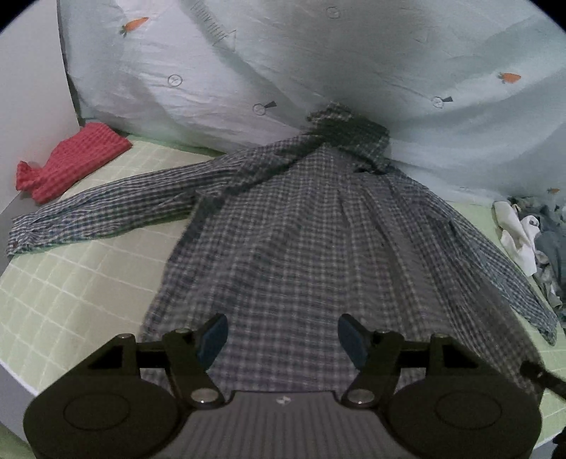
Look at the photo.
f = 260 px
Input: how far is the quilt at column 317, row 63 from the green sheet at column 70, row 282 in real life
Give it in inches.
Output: 22.9 in
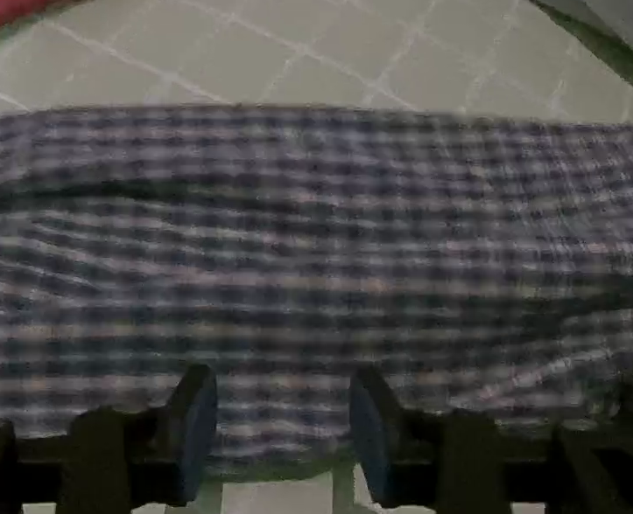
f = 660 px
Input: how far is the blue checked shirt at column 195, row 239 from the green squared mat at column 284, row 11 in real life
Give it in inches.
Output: 5.1 in
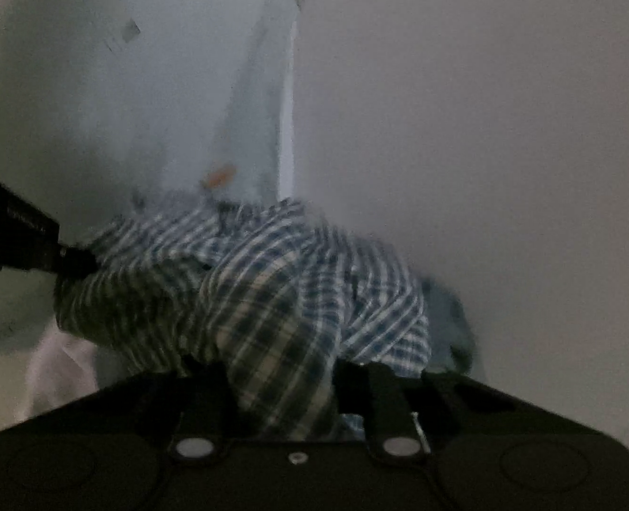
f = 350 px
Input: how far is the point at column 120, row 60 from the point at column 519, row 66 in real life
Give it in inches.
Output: 12.5 in
